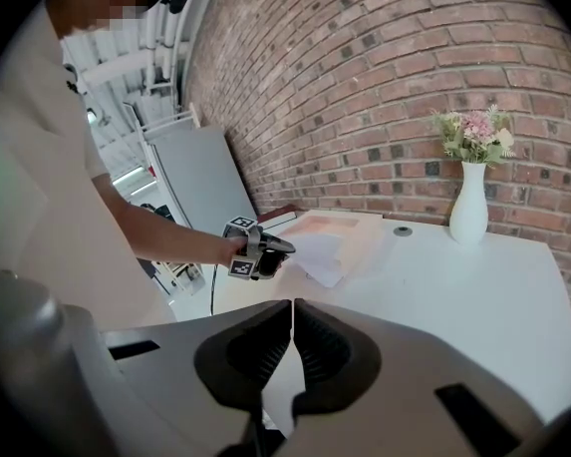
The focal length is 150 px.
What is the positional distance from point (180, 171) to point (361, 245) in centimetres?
124.4

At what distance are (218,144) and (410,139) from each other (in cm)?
128.7

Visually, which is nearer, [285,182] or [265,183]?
[285,182]

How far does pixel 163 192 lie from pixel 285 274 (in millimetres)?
1184

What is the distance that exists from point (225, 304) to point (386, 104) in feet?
2.654

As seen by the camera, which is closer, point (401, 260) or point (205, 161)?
point (401, 260)

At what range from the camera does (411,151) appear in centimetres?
35.8

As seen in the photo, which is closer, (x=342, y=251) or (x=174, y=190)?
(x=342, y=251)

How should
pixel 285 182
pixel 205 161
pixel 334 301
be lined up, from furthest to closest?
pixel 205 161 → pixel 285 182 → pixel 334 301

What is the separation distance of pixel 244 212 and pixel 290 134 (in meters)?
0.826

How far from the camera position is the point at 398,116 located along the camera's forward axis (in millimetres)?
330

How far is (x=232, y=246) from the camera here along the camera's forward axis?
13.92 inches

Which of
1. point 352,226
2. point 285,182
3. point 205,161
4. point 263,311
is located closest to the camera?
point 263,311

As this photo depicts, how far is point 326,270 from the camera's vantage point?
16.12 inches

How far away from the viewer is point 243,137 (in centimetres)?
103.1

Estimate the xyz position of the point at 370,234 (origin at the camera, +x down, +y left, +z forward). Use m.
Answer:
(0.021, -0.260, 0.426)

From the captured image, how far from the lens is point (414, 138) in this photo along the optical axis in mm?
331

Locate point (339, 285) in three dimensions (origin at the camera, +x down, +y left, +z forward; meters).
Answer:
(0.143, -0.133, 0.352)

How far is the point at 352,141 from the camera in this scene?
19.41 inches

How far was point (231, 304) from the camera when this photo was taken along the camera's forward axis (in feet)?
1.395

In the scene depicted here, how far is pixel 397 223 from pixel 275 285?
1.572 ft

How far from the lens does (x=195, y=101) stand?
140.8 centimetres

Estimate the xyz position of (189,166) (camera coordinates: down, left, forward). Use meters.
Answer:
(-0.470, 0.734, 1.000)
